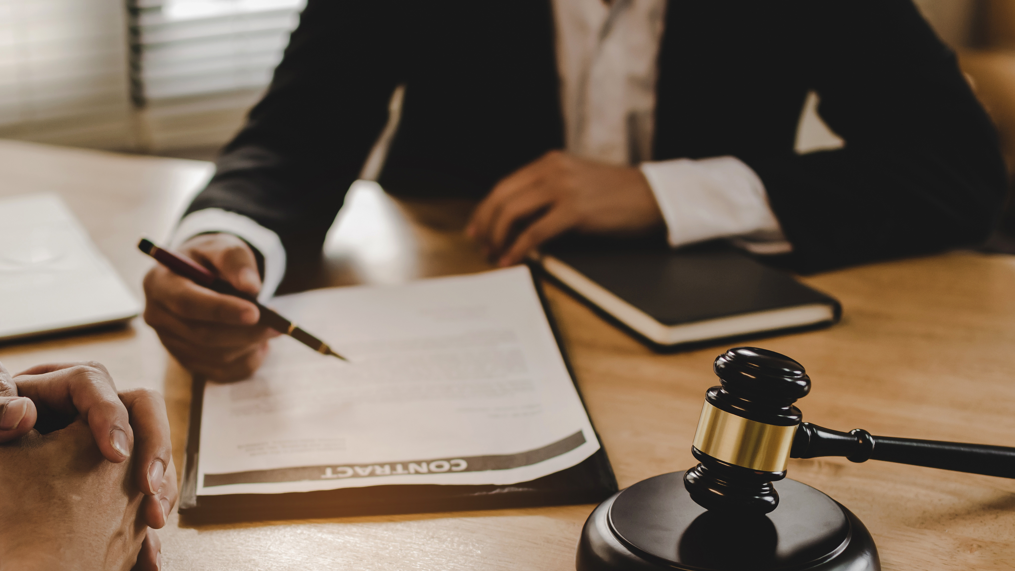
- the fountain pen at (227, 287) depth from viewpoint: 683 mm
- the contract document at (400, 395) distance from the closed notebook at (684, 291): 218 mm
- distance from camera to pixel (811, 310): 722 mm
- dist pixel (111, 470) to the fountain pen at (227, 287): 192 mm
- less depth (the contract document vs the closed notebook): the contract document
